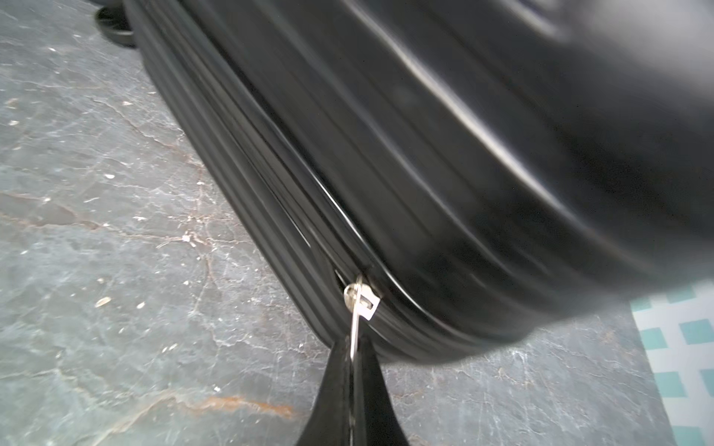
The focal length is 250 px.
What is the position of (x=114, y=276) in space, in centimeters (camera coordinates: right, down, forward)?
(-15.2, 3.6, 16.0)

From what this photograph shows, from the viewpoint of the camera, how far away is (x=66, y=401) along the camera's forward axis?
12.7cm

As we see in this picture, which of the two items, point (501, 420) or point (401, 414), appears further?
point (501, 420)

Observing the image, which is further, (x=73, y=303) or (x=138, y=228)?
(x=138, y=228)

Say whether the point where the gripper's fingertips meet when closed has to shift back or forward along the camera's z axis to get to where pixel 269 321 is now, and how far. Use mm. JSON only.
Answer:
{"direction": "forward", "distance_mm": 87}

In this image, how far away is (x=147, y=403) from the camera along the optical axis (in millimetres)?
138

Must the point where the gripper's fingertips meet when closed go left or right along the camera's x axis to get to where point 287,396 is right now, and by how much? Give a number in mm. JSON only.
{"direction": "left", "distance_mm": 43}

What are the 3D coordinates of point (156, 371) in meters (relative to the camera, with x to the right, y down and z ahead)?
(-0.114, 0.084, 0.146)

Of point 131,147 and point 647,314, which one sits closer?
point 131,147

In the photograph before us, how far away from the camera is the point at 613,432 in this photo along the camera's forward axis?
0.255 m

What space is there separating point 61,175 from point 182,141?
0.081m

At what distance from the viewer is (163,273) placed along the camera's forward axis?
17.1 cm

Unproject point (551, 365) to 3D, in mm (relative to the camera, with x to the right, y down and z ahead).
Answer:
(213, 149, 267)

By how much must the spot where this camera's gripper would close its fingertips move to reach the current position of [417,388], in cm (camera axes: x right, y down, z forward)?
(5.2, 7.8, 10.4)

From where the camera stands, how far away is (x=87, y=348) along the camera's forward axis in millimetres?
140

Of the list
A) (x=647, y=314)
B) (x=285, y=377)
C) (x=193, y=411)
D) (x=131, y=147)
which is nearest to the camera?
(x=193, y=411)

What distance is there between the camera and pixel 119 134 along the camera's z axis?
0.683 feet

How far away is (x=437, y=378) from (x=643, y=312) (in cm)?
44.8

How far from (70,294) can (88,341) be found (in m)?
0.030

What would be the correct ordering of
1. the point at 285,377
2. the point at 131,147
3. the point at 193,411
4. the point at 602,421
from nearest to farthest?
the point at 193,411 < the point at 285,377 < the point at 131,147 < the point at 602,421

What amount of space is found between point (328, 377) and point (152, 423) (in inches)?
5.14

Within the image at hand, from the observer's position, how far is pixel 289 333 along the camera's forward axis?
0.600ft

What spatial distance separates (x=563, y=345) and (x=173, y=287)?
395mm

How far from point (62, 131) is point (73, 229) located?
8.4 centimetres

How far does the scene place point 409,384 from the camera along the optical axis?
0.198m

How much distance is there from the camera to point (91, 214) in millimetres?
172

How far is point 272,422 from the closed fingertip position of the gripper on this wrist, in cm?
10.3
